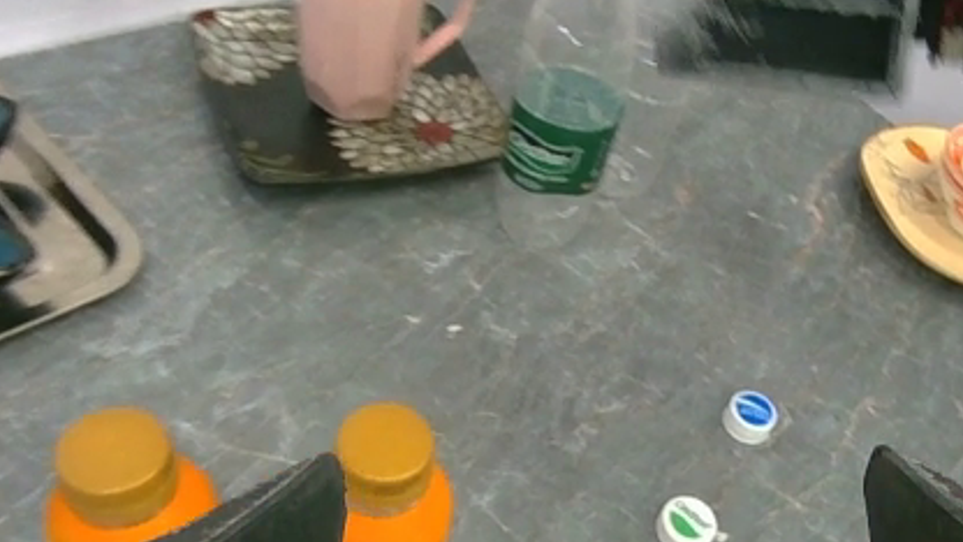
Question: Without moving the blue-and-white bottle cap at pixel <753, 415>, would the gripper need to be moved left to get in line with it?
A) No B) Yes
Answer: A

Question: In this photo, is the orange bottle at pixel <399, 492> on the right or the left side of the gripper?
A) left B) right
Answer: A

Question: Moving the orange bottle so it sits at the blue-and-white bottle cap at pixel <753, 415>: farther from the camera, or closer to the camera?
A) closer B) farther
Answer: B

